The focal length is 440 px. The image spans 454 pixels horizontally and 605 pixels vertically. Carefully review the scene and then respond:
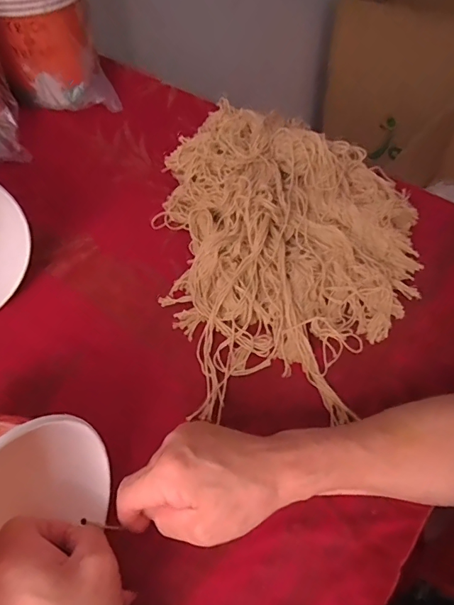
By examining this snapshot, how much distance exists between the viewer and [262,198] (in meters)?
0.437

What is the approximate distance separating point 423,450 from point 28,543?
0.255 m

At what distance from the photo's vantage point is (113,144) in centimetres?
63.1

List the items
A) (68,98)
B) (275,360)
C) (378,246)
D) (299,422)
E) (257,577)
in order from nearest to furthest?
(257,577)
(299,422)
(275,360)
(378,246)
(68,98)

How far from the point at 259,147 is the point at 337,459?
0.327 m

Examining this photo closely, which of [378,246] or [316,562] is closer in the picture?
[316,562]

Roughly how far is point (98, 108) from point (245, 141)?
0.317 m

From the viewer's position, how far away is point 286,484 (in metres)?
0.278

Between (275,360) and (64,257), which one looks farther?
(64,257)

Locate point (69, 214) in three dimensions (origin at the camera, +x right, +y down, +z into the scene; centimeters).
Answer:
(-18.6, -10.4, 53.8)

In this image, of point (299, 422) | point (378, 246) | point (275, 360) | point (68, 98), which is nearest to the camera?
point (299, 422)

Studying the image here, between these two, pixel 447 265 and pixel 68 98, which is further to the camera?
pixel 68 98

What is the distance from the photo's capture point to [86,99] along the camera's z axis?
674 millimetres

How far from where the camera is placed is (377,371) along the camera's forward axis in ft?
1.317

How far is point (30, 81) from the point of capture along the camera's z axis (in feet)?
2.165

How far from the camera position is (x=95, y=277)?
1.579ft

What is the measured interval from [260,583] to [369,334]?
23.4 cm

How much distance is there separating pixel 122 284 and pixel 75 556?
10.73 inches

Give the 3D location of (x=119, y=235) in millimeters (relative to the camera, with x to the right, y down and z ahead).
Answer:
(-123, -77, 519)

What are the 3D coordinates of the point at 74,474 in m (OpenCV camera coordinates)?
(-0.108, 0.122, 0.315)

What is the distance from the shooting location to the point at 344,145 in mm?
517

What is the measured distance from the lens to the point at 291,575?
0.993ft

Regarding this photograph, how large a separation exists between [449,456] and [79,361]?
1.041ft
